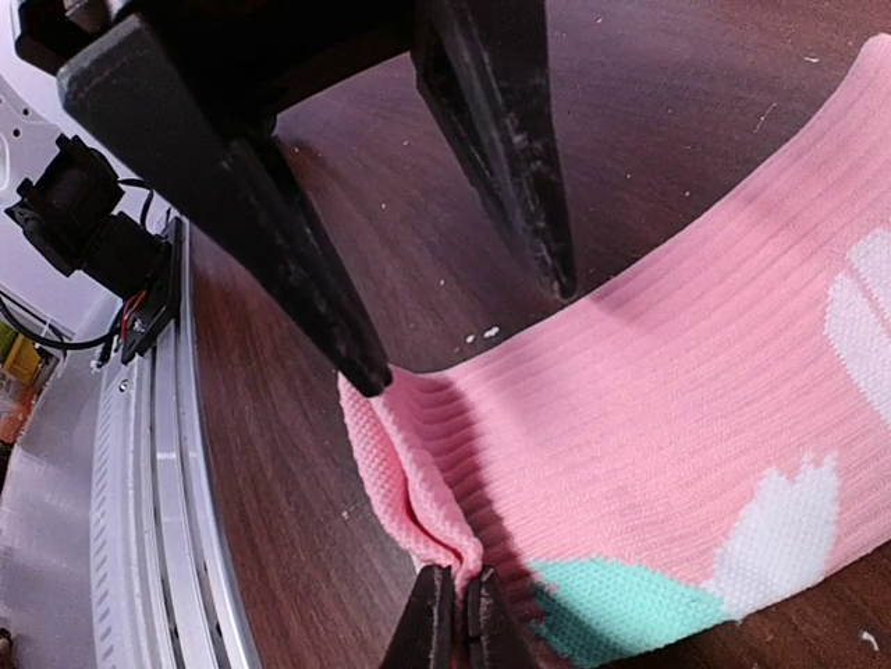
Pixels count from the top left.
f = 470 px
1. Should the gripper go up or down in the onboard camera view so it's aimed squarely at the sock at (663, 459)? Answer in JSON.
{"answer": "up"}
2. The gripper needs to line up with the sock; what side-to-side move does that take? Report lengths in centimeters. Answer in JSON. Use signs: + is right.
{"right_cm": 4.2}
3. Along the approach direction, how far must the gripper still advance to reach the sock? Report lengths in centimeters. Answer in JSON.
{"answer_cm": 0.8}
